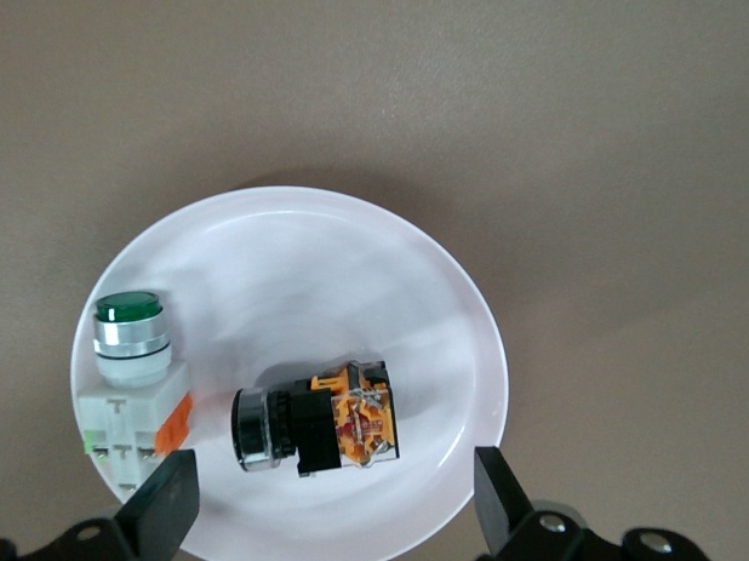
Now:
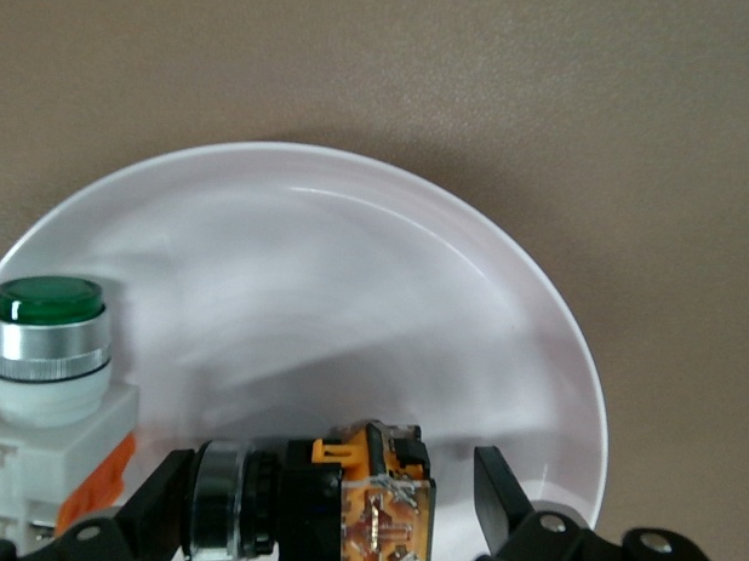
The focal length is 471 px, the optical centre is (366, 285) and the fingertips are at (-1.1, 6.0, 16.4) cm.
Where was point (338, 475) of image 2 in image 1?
[329, 395]
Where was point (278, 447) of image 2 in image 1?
[288, 386]
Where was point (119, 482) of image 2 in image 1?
[185, 426]
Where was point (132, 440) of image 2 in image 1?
[189, 398]
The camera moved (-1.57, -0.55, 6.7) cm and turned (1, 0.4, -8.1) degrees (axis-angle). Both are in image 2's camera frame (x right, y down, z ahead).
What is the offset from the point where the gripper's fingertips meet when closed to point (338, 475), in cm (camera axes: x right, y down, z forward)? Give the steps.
Same point in image 1: (329, 395)
Lens distortion: small
Without the rotation = (329, 395) rotated by (-1, -0.4, 8.1) degrees = (310, 397)
Shift in y = 397 − 475 = -78 px
Pixels from centre = 397 − 285 = 112 px
Depth = (focal length × move down − pixels from centre × move ahead) ÷ shift = (471 × (-0.55) − 112 × 6.7) ÷ (-78) = (-259.05 − 750.4) ÷ (-78) = -1009.45 ÷ (-78) = 12.9 cm
Right of the camera = (x − centre x) × depth ÷ focal length = (338 − 366) × 12.9 ÷ 471 = -0.8 cm
Down from the camera = (y − centre y) × depth ÷ focal length = (475 − 285) × 12.9 ÷ 471 = 5.2 cm
Offset = (right, down, depth) − fingertips = (-0.8, 5.2, 12.9) − (-1.1, 6.0, 16.4) = (0.3, -0.8, -3.5) cm
If I closed now, would that point be between the fingertips? maybe
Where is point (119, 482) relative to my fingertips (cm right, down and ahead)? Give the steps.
Same point in image 1: (185, 426)
Lens distortion: small
Without the rotation = (185, 426) rotated by (-1, -0.4, 8.1) degrees = (162, 408)
Shift in y = 408 − 482 = -74 px
Pixels from centre = 408 − 285 = 123 px
Depth = (focal length × move down − pixels from centre × move ahead) ÷ shift = (471 × (-0.55) − 123 × 6.7) ÷ (-74) = (-259.05 − 824.1) ÷ (-74) = -1083.15 ÷ (-74) = 14.6 cm
Right of the camera ≈ -7.8 cm
Down from the camera ≈ 6.2 cm
Offset = (right, down, depth) − fingertips = (-7.8, 6.2, 14.6) − (-1.1, 6.0, 16.4) = (-6.7, 0.2, -1.8) cm
If I closed now, would that point be between the fingertips? no
